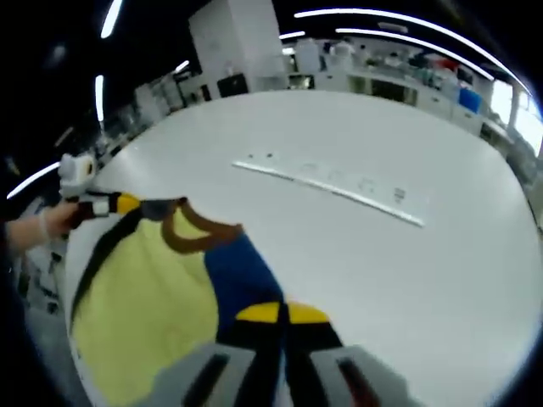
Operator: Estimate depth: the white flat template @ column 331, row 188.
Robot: Roughly 0.215 meters.
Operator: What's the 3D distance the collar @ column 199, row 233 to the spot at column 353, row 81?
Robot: Roughly 2.319 meters.
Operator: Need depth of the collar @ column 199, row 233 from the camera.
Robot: Roughly 0.190 meters.
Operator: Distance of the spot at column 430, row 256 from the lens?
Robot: Roughly 0.131 meters.
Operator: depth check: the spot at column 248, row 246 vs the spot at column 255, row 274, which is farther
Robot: The spot at column 248, row 246.
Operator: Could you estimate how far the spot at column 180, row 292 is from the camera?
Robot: Roughly 0.146 meters.
